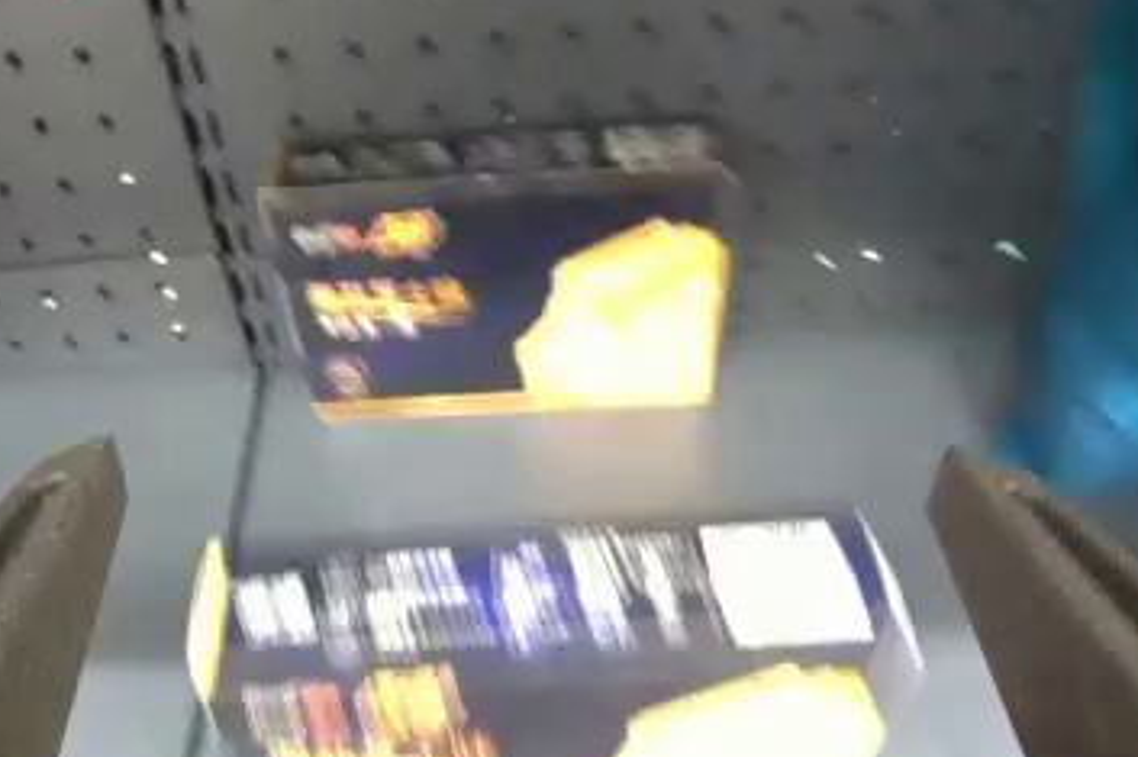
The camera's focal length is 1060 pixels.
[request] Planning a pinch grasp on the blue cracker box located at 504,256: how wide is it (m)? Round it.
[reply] 0.12
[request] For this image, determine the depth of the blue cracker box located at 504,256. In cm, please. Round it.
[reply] 42
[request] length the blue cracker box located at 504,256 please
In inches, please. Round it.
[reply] 7
